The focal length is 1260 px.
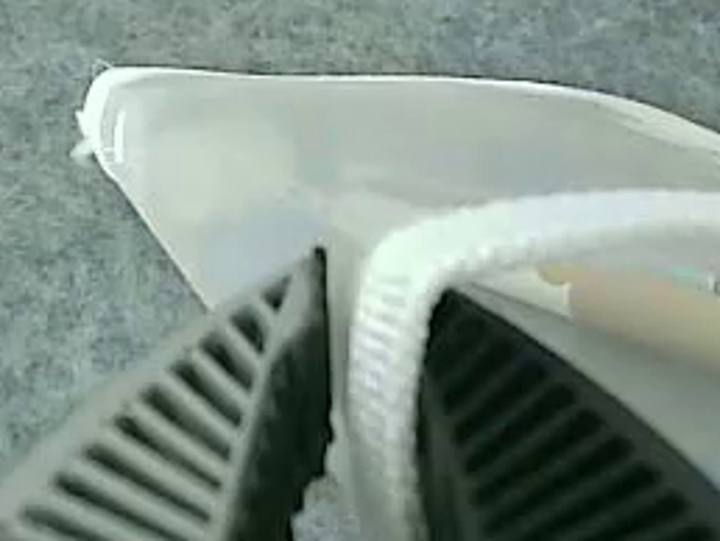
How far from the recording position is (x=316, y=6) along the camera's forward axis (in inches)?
13.31

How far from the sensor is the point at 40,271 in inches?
12.34

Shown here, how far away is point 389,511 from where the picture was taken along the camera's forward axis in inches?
4.74

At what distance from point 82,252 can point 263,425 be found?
0.216m

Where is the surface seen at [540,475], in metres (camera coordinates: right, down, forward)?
(0.014, 0.016, 0.101)

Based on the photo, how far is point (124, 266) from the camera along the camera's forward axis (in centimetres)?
31.7

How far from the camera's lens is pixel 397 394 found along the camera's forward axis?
0.391 ft

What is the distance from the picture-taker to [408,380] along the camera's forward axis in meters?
0.119

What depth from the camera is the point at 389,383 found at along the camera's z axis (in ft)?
0.394

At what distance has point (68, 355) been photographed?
309 millimetres

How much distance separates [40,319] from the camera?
31.0 centimetres

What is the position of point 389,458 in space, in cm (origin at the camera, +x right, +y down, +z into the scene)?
(0.3, 1.8, 12.0)

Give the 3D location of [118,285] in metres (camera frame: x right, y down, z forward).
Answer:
(-0.058, 0.003, 0.315)
